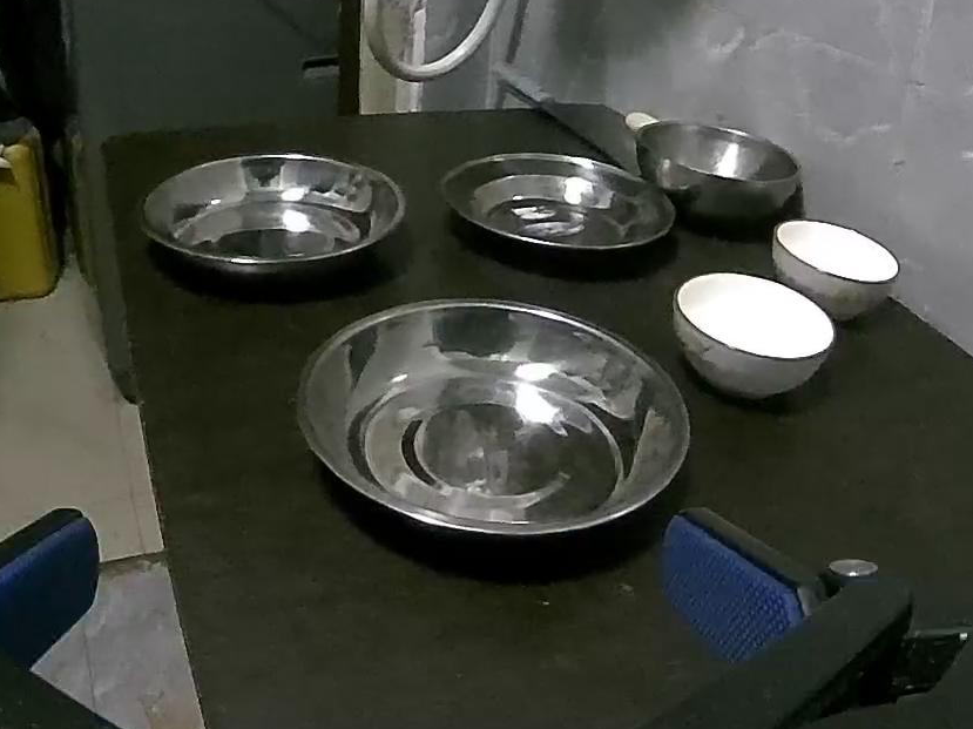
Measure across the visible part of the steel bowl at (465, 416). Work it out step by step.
Physical span ~ 16.2 cm
Edge pixels: (298, 391), (686, 446)
Apparent span = sqrt((686 - 298)**2 + (446 - 391)**2) = 392 px
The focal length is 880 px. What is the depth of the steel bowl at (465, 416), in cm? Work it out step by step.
Distance from the camera = focal length * physical span / apparent span = 880 * 16.2 / 392 = 36.4 cm
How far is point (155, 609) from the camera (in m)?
1.189
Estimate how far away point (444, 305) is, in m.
0.432
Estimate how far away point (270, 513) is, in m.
0.342
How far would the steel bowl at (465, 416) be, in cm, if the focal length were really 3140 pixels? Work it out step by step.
Distance from the camera = focal length * physical span / apparent span = 3140 * 16.2 / 392 = 129.8 cm
